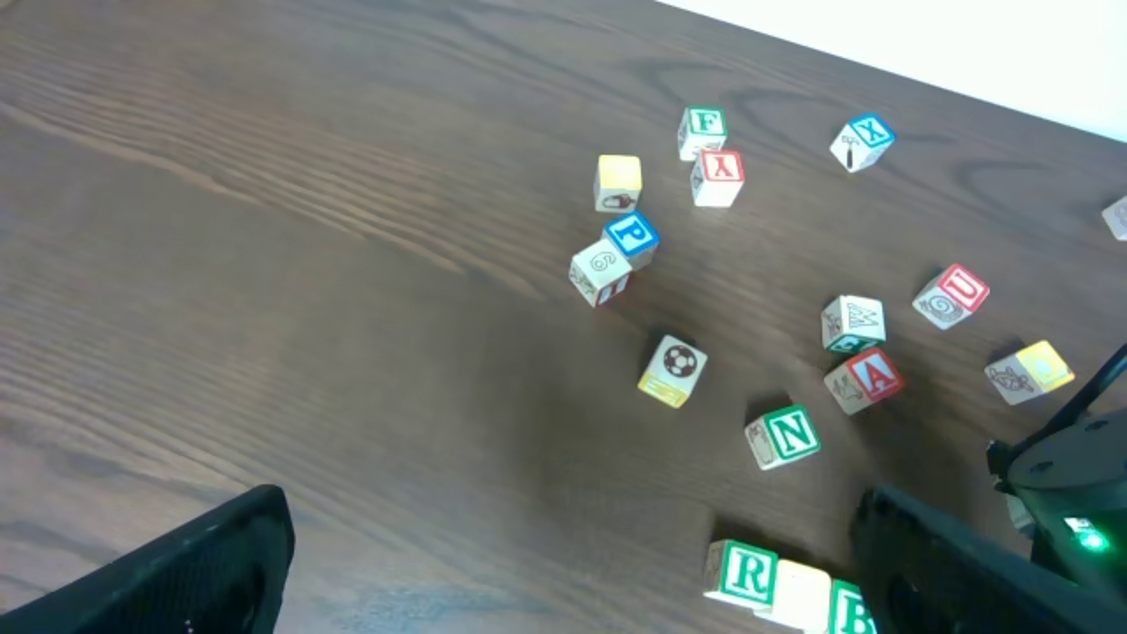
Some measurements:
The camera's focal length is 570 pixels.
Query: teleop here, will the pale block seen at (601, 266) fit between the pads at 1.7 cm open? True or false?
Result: false
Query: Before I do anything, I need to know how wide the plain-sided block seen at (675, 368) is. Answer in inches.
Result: 1.2 in
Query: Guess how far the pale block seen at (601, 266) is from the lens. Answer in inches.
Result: 15.0 in
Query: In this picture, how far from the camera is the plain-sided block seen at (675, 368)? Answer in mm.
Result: 354 mm
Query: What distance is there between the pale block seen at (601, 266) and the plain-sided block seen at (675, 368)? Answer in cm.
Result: 8.4 cm
